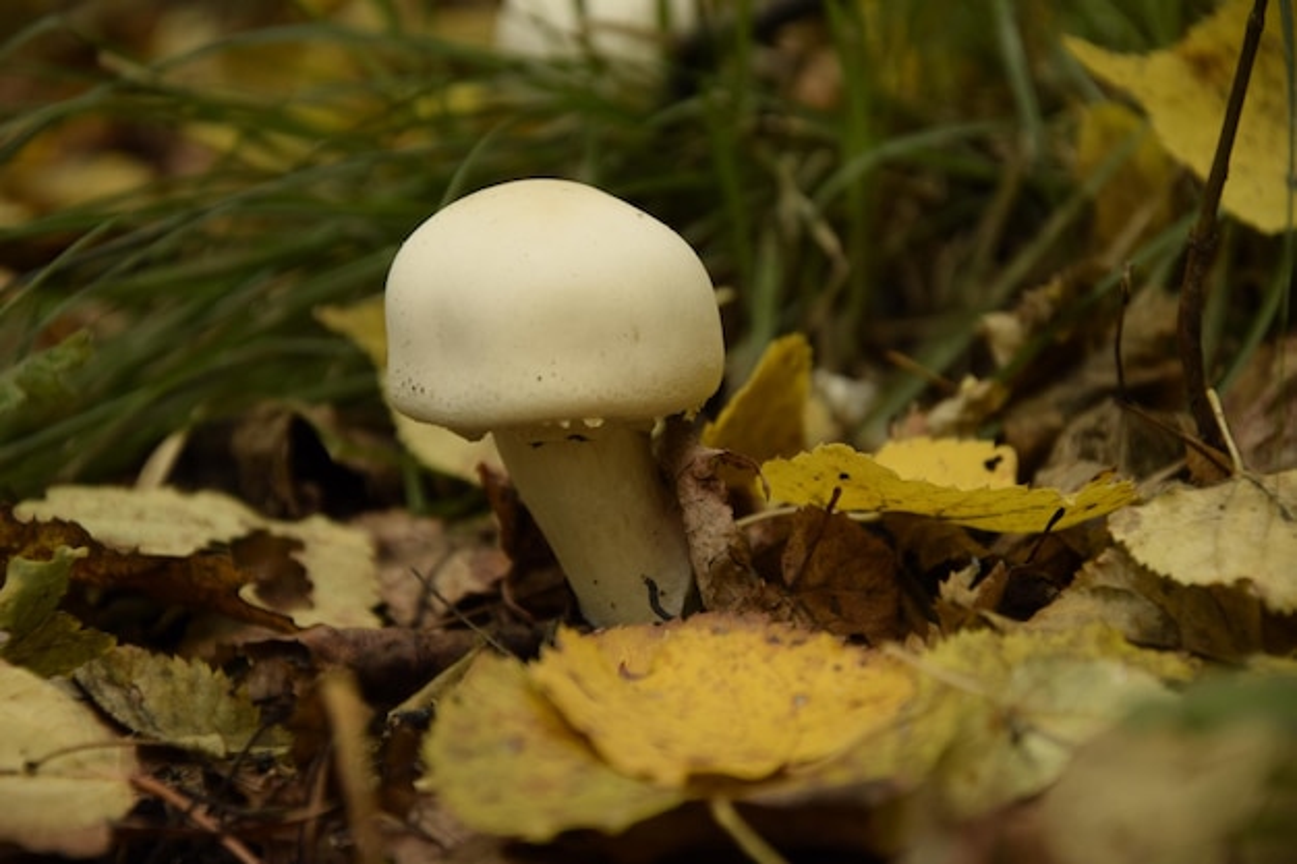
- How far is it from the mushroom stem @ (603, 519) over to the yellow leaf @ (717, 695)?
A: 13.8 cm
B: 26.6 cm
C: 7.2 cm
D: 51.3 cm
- C: 7.2 cm
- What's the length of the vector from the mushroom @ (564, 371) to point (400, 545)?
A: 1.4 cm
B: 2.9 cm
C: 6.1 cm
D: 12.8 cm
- D: 12.8 cm
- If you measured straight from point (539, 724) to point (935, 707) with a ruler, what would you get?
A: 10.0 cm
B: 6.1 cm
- B: 6.1 cm
